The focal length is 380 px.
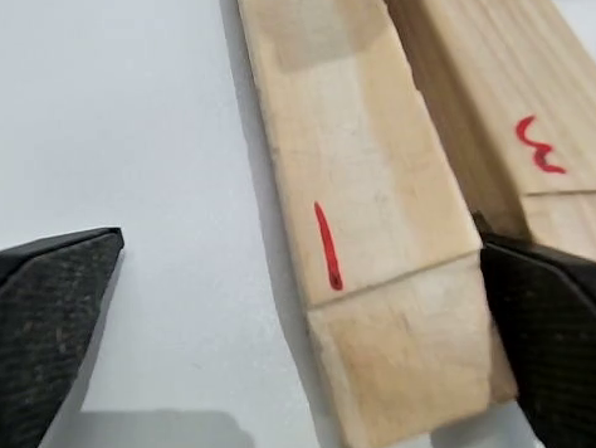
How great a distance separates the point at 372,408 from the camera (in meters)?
0.07

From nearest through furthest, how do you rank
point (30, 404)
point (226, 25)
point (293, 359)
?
point (30, 404), point (293, 359), point (226, 25)

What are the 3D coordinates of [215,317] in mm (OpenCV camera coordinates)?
(-21, 24, 97)

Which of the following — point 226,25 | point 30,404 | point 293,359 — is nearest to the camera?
point 30,404

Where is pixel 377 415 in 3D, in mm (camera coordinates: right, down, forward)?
(16, 38, 74)

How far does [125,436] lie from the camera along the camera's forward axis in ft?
0.28

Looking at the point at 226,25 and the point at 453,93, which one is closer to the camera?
the point at 453,93

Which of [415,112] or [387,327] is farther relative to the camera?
[415,112]

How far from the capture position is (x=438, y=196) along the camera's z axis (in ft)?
0.29

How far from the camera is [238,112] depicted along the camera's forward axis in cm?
12.1

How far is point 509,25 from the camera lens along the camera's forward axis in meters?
0.11

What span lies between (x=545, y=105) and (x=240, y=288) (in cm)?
9.3

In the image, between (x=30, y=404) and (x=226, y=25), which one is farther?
(x=226, y=25)

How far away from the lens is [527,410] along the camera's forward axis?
72 millimetres

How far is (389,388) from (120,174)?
0.300 ft

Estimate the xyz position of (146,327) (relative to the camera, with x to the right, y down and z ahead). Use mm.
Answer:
(-38, 26, 95)

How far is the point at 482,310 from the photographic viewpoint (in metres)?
0.08

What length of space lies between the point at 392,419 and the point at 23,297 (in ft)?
0.23

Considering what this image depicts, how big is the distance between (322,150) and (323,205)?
0.01 metres

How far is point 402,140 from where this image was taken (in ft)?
0.31

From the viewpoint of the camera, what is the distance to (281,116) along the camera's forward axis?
0.10 meters

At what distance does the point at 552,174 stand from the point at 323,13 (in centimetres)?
7.6
